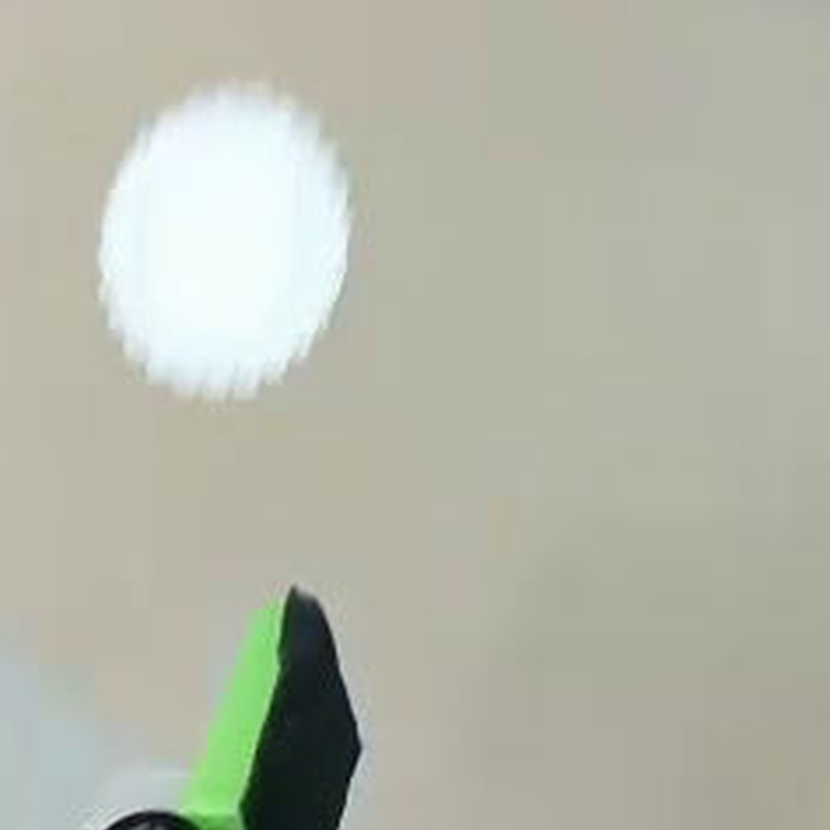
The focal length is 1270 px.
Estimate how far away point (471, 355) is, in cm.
41.5
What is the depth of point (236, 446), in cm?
42.7
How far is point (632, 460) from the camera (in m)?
0.402
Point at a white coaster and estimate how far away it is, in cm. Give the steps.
Location: (229, 201)
Edge pixels: (224, 89), (224, 397)
Apparent span = 397 - 89 = 308 px
Real span ≈ 11.0 cm
Distance = focal length · real span / apparent span = 1270 · 11.0 / 308 = 45.4 cm
